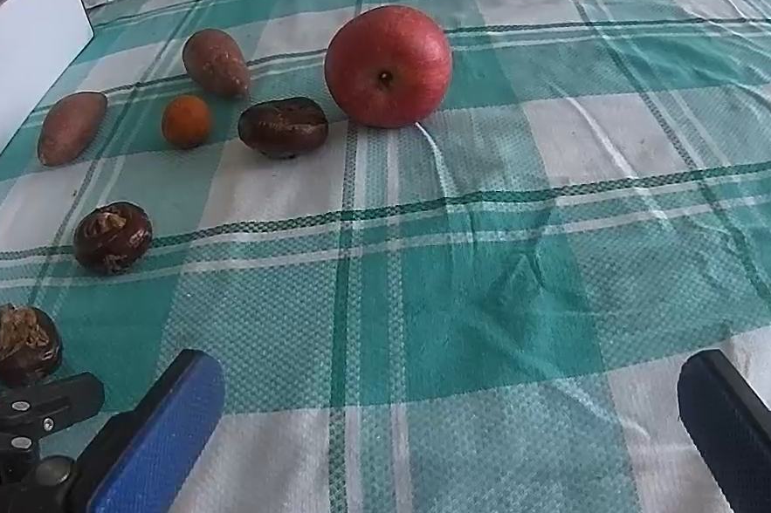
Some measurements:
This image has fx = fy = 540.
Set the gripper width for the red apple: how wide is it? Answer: 2.7 inches
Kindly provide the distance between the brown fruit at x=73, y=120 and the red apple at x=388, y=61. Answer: 8.8 inches
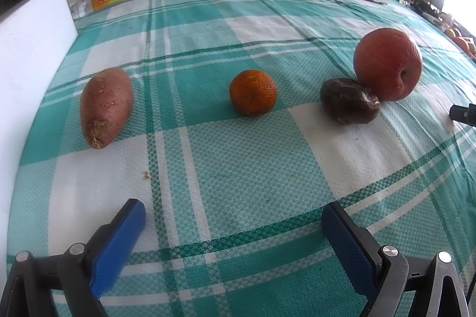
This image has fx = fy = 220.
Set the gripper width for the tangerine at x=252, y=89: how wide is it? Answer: 1.2 inches
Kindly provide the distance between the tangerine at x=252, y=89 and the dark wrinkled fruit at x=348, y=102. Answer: 2.6 inches
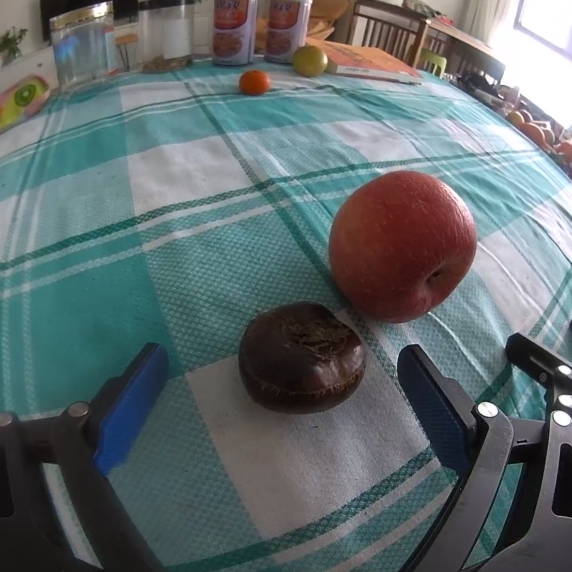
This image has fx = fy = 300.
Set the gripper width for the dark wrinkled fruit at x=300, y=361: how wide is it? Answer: 1.8 inches
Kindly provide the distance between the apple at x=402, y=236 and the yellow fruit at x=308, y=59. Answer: 14.2 inches
